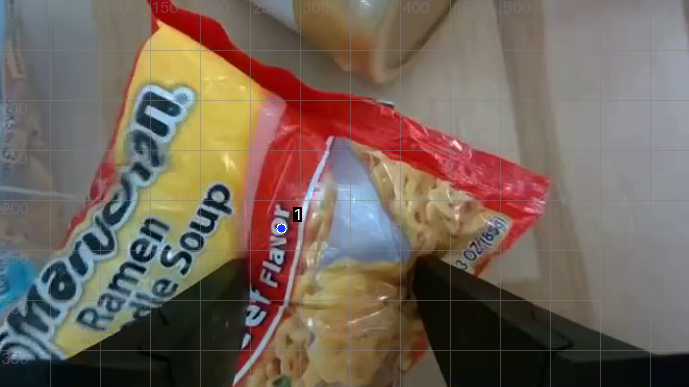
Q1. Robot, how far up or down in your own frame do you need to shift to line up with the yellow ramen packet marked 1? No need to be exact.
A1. 0.02 meters up.

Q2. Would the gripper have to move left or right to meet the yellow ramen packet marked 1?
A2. Left.

